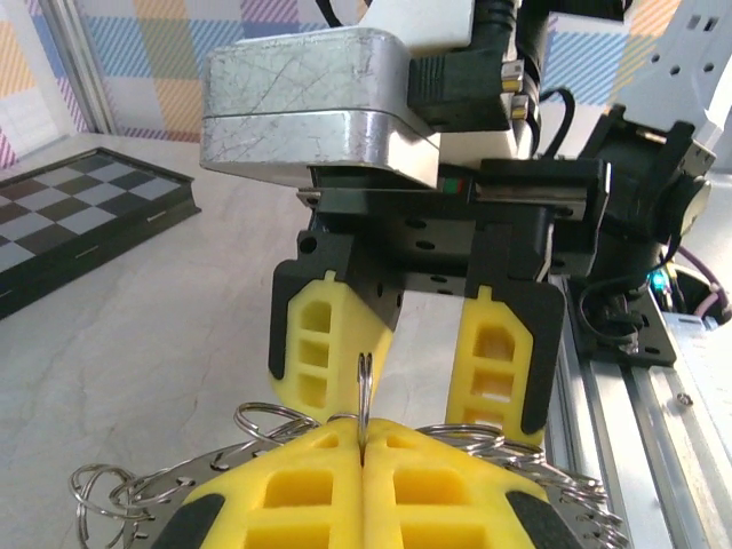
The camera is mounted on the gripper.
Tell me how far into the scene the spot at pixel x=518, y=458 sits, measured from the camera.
10.8 centimeters
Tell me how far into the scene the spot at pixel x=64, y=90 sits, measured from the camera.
73.5 centimeters
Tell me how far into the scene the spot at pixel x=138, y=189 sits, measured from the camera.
48.5 centimeters
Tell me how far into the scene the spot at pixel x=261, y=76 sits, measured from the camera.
8.3 centimeters
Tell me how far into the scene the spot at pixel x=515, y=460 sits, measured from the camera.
10.6 centimeters
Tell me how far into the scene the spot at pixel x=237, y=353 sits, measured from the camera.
35.0 centimeters
